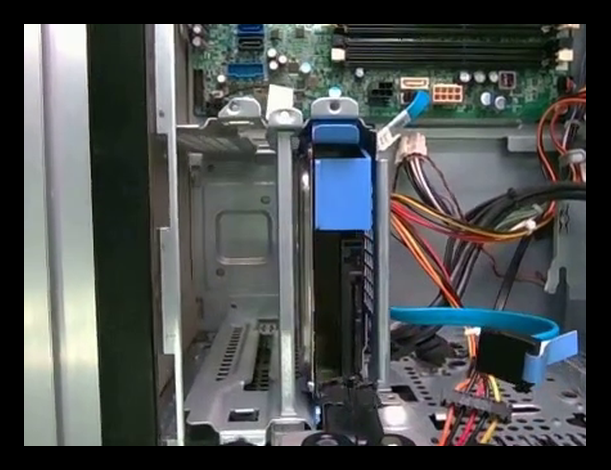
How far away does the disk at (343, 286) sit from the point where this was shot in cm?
19.6cm
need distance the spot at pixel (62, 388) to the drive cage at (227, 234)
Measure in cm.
15.8cm
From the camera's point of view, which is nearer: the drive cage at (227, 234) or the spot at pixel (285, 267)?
The spot at pixel (285, 267)
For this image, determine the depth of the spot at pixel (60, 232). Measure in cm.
34.4cm
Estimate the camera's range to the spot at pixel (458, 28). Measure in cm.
31.4cm
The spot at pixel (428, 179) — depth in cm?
34.2cm
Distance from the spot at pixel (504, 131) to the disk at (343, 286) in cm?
20.6cm
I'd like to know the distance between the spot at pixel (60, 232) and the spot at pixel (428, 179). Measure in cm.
25.1cm
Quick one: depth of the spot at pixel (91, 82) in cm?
16.5cm
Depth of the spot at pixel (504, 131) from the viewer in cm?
33.8cm
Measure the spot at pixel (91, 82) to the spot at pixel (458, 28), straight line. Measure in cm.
23.8cm
